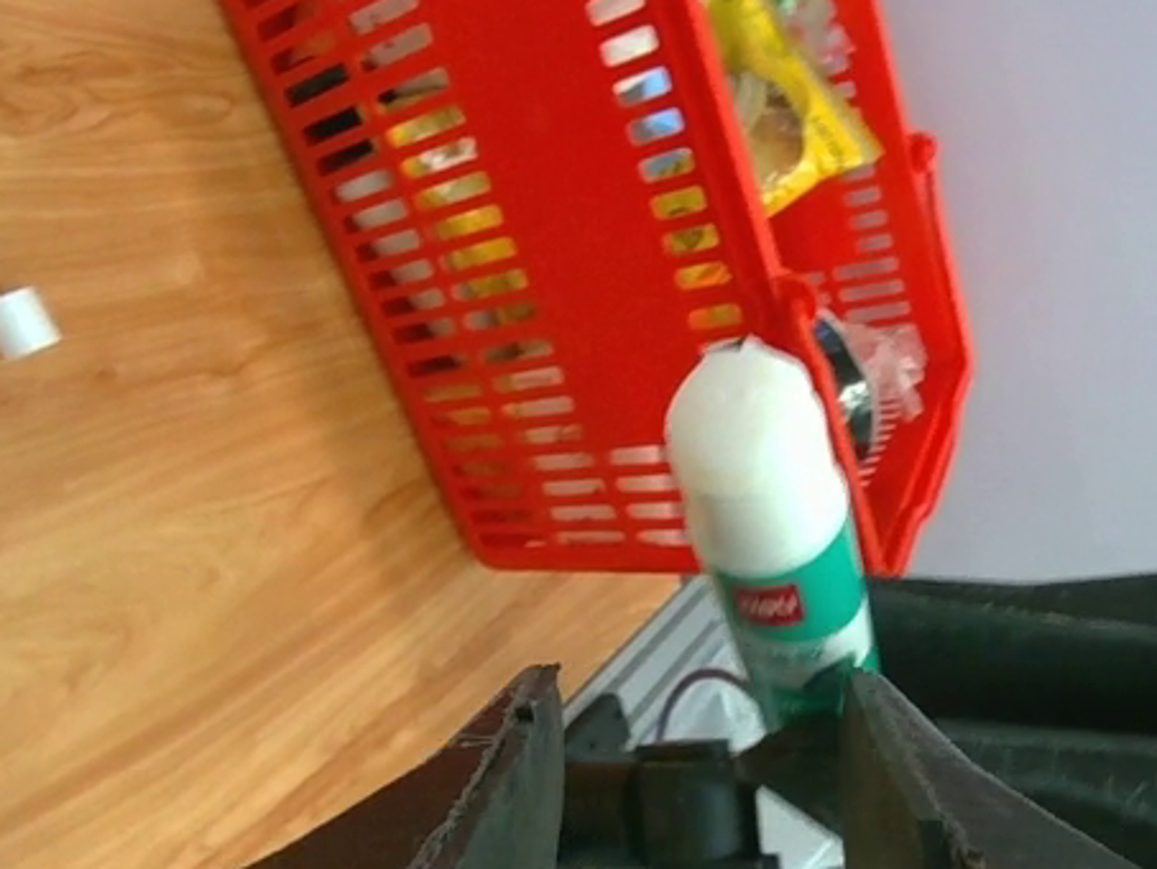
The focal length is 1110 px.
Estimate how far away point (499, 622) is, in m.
0.641
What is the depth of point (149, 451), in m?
0.442
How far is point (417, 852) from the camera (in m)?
0.084
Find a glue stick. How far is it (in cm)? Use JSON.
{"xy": [762, 486], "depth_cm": 11.9}
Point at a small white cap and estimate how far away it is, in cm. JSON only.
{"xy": [19, 325], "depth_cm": 38.4}
